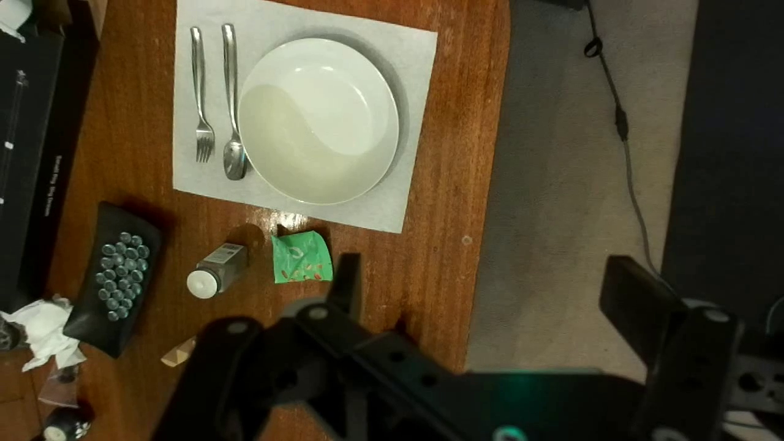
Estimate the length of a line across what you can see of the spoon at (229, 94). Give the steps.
True size ≈ 21.1 cm
Opposite edges: (224, 24), (236, 180)
Size in pixels = √((236 − 224)² + (180 − 24)²) = 156 px
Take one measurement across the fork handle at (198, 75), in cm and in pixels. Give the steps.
True size ≈ 11.9 cm
Opposite edges: (197, 27), (200, 117)
Size in pixels = √((200 − 197)² + (117 − 27)²) = 90 px
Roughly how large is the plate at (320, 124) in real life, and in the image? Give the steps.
True size ≈ 21.7 cm
Opposite edges: (318, 38), (318, 204)
Size in pixels = 204 − 38 = 166 px
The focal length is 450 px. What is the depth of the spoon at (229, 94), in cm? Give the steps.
Depth = focal length × true size / size in pixels = 450 × 21.1 / 156 = 60.9 cm
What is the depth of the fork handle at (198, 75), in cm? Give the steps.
Depth = focal length × true size / size in pixels = 450 × 11.9 / 90 = 59.5 cm
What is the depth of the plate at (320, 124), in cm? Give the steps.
Depth = focal length × true size / size in pixels = 450 × 21.7 / 166 = 58.8 cm
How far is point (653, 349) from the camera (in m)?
0.13
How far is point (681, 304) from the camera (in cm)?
12.7
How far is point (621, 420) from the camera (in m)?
0.08
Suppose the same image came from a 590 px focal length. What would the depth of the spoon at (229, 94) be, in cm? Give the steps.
Depth = focal length × true size / size in pixels = 590 × 21.1 / 156 = 79.8 cm
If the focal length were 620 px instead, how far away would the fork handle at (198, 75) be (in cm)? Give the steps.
Depth = focal length × true size / size in pixels = 620 × 11.9 / 90 = 82.0 cm
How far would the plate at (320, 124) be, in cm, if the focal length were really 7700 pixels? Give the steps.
Depth = focal length × true size / size in pixels = 7700 × 21.7 / 166 = 1006.6 cm
